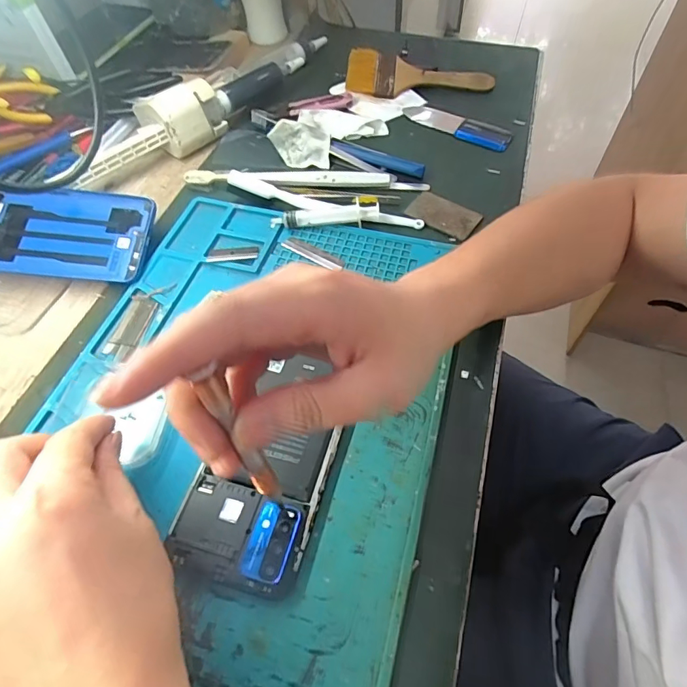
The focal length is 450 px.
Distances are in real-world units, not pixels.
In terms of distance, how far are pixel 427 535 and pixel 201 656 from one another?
0.13m

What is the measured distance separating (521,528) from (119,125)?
1.866ft

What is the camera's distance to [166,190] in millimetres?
427

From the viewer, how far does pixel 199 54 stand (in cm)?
55.4

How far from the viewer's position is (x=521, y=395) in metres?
0.54

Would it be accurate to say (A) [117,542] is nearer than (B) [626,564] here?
Yes

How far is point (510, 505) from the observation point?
449 mm

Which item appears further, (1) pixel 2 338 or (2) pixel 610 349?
(2) pixel 610 349

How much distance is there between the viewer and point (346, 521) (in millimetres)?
262

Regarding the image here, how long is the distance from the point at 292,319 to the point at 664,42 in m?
1.15

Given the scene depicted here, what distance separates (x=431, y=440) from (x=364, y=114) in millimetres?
354

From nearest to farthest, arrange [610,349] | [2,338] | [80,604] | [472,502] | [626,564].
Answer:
[80,604] < [472,502] < [626,564] < [2,338] < [610,349]

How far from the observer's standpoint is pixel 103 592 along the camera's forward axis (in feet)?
0.59

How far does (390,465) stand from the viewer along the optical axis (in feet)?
0.91

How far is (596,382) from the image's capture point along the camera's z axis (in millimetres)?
1145

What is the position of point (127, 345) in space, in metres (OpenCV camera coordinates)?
(-0.152, 0.000, 0.333)

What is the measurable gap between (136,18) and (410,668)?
75.1cm

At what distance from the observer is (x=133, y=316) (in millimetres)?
344

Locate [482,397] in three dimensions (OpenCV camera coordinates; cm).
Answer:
(9.2, 3.4, 29.4)

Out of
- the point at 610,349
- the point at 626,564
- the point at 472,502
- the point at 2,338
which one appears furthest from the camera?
the point at 610,349

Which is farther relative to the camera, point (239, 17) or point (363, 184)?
point (239, 17)

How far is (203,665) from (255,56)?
1.988 ft

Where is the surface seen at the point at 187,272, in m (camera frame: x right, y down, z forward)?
(-0.121, -0.057, 0.362)
